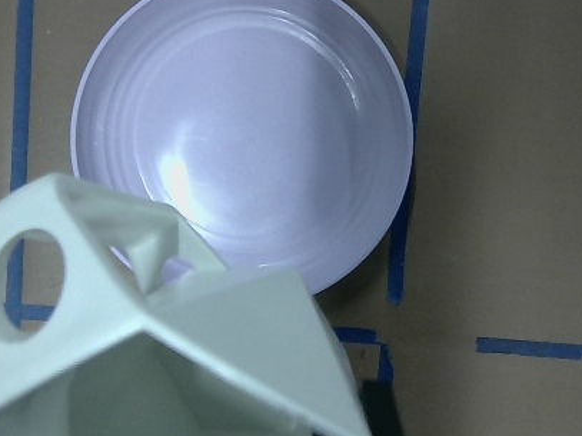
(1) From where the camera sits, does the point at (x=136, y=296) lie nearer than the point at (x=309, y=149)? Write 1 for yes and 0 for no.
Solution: 1
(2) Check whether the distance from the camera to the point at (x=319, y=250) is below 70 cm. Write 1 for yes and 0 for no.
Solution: 1
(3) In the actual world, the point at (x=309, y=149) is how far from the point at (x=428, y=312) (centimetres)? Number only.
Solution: 13.0
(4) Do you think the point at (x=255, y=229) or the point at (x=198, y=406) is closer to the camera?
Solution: point at (x=198, y=406)
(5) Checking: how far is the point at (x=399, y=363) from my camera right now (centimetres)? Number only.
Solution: 43.3
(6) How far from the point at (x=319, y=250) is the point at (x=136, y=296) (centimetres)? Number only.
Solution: 27.7
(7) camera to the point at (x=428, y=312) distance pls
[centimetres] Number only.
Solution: 42.7
